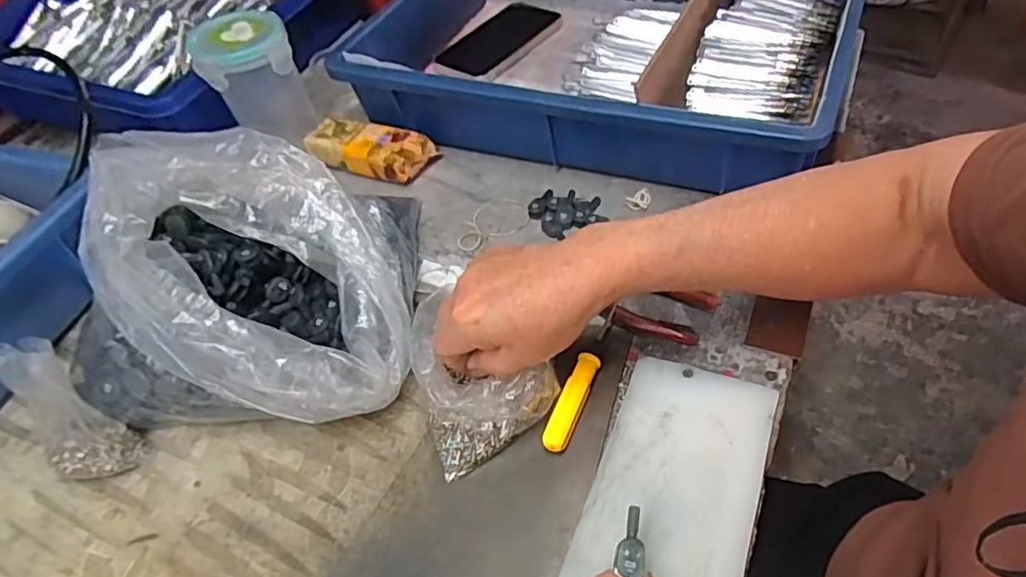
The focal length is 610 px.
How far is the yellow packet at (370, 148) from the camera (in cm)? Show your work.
Edges: (305, 137), (431, 163)
Physical span ≈ 11.7 cm
Span in pixels = √((431 − 305)² + (163 − 137)²) = 129 px
Depth = focal length × physical span ÷ span in pixels = 610 × 11.7 ÷ 129 = 55.3 cm
